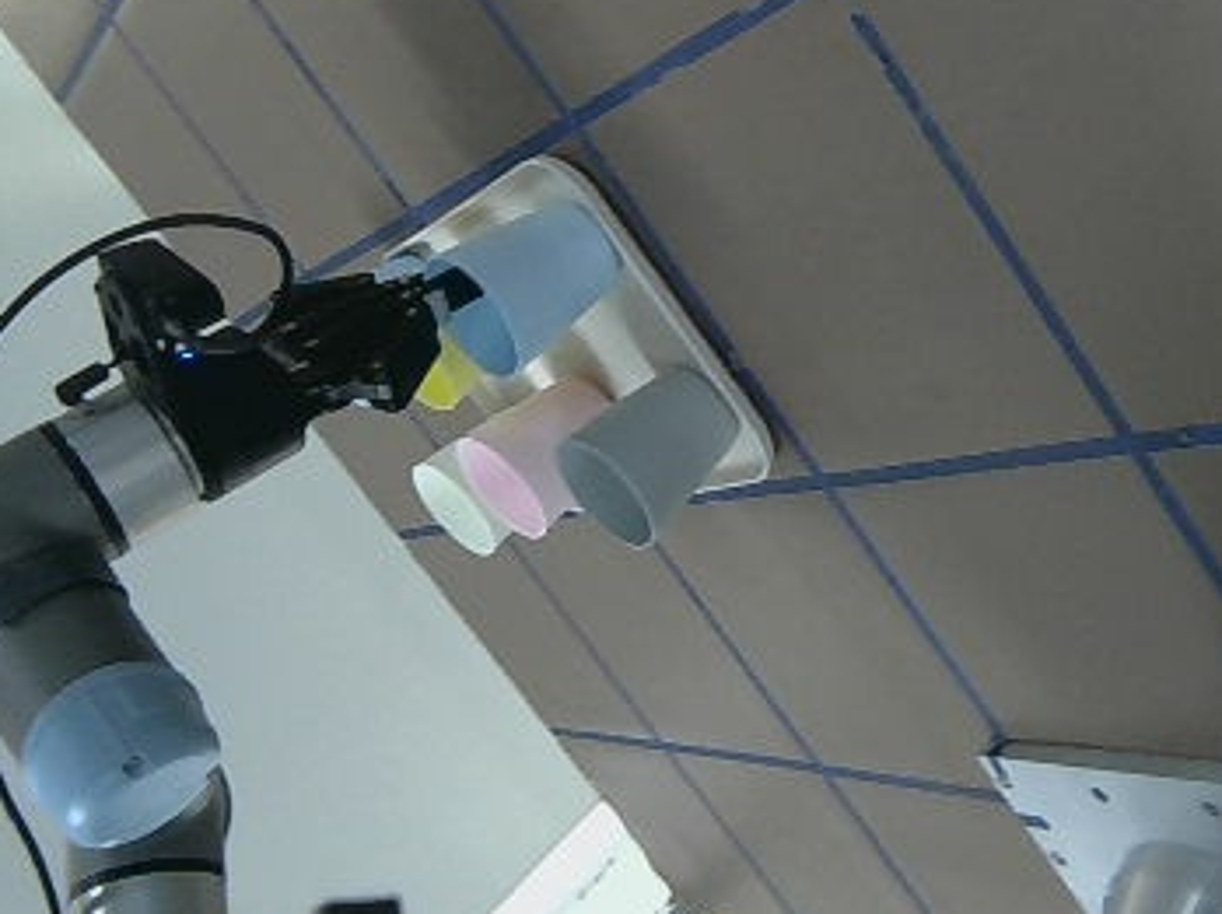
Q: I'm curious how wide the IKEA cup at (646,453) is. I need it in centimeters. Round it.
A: 6 cm
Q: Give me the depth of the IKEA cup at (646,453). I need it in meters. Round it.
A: 0.87 m
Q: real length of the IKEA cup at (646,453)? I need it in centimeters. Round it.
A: 11 cm
